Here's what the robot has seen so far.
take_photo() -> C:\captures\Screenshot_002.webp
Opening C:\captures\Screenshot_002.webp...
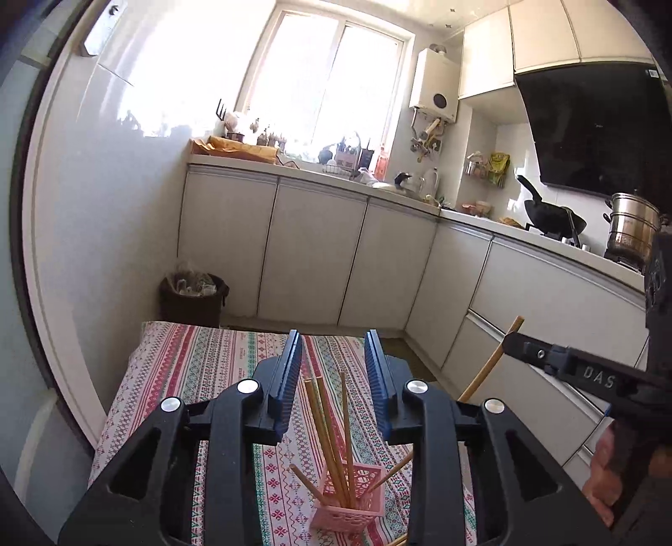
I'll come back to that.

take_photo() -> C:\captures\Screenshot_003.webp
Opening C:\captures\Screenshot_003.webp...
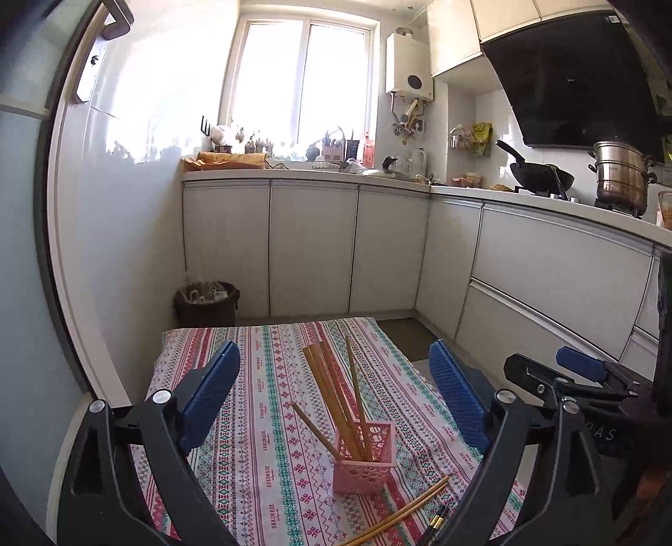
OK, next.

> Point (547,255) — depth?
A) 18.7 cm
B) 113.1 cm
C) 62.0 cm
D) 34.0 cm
C) 62.0 cm
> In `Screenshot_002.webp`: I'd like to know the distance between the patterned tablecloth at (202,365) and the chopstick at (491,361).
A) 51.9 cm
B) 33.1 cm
A) 51.9 cm
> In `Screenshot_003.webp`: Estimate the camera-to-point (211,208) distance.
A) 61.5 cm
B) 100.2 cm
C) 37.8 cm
B) 100.2 cm
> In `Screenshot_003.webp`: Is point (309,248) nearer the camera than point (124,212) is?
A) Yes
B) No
B) No
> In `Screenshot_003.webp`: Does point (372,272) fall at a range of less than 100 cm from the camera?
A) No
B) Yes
A) No
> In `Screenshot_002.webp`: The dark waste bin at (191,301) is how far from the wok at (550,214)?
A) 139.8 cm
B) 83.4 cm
A) 139.8 cm
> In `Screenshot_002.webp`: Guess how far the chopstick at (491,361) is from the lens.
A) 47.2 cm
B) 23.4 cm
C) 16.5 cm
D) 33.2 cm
C) 16.5 cm
